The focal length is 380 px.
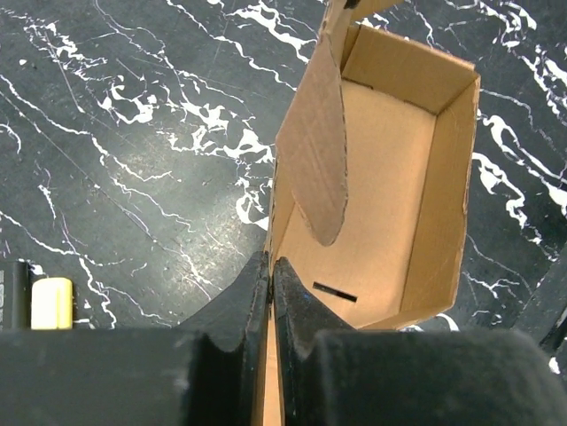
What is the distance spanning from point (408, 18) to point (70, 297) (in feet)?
1.161

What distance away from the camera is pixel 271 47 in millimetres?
319

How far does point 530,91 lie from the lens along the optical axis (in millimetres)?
339

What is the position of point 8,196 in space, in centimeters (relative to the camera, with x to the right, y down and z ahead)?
(-19.5, -1.2, 26.5)

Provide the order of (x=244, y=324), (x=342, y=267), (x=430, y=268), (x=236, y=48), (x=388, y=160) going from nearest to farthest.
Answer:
1. (x=244, y=324)
2. (x=430, y=268)
3. (x=342, y=267)
4. (x=388, y=160)
5. (x=236, y=48)

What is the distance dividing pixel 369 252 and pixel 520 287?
0.131 metres

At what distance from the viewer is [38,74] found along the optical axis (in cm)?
29.0

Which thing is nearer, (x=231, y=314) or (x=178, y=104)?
(x=231, y=314)

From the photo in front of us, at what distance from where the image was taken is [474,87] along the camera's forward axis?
264 mm

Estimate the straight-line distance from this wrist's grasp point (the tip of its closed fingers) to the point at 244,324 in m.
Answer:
0.069

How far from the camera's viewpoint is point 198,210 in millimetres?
279

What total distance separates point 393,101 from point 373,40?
5.0 cm

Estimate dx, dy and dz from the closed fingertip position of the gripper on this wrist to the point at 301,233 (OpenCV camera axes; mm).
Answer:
(17, -5, 108)

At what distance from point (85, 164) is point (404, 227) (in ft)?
0.771

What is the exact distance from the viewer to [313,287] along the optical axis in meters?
0.252

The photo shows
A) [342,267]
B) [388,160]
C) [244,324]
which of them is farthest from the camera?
[388,160]

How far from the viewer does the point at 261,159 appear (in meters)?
0.295

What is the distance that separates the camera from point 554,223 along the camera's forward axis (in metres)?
0.311

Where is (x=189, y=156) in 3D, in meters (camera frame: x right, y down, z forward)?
(-0.071, -0.042, 0.288)

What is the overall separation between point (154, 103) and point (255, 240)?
0.132m

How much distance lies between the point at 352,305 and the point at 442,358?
228 millimetres

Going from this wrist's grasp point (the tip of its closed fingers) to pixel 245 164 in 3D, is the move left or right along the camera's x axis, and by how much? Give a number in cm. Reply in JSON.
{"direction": "left", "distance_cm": 2.4}

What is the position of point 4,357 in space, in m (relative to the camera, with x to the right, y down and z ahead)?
(-0.024, 0.012, 0.032)

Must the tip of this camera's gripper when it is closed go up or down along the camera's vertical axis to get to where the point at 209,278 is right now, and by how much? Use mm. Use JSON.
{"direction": "down", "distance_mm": 27}

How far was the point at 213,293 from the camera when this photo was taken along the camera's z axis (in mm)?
267

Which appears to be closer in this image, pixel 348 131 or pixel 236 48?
pixel 348 131

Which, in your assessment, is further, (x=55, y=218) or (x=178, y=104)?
(x=178, y=104)
